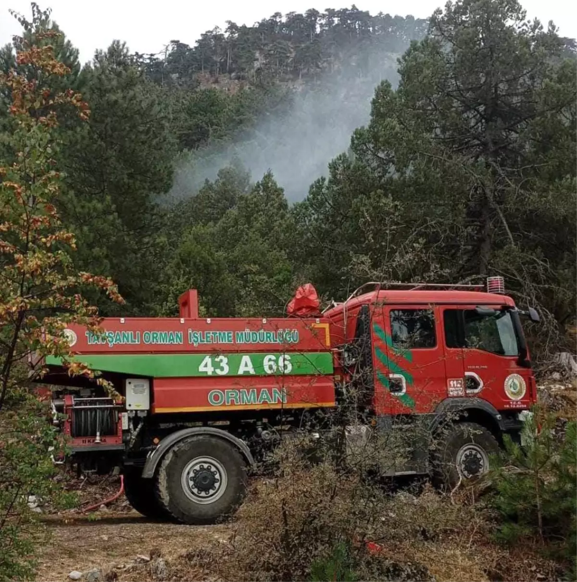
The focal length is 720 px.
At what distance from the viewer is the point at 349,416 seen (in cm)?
538

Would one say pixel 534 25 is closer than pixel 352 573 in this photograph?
No

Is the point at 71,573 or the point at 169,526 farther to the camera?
the point at 169,526

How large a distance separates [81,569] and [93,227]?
1169 centimetres

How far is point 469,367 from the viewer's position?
9.19 meters

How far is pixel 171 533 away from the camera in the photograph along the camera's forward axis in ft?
23.1

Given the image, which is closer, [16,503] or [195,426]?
[16,503]

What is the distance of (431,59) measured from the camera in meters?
18.6

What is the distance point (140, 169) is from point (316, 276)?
5519mm

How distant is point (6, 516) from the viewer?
431 centimetres

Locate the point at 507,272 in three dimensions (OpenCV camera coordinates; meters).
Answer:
(5.17, -0.43, 16.97)

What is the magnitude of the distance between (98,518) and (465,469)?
476 centimetres

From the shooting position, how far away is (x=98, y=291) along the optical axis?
1325 cm

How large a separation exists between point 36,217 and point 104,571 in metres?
2.93

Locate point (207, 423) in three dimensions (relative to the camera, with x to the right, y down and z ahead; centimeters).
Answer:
(-95, 156, 847)

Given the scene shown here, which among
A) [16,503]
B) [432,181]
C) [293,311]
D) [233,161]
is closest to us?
[16,503]

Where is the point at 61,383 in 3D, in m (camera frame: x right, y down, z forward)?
(-2.67, 1.09, 8.45)

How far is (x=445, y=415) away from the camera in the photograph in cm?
731

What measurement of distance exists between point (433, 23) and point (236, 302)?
940cm

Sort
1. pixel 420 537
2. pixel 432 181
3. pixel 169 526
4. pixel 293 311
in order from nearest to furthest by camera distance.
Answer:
pixel 420 537 → pixel 169 526 → pixel 293 311 → pixel 432 181

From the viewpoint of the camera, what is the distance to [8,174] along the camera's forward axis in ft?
14.3

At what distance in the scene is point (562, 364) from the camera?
57.2 ft

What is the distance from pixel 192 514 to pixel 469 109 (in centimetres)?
1439
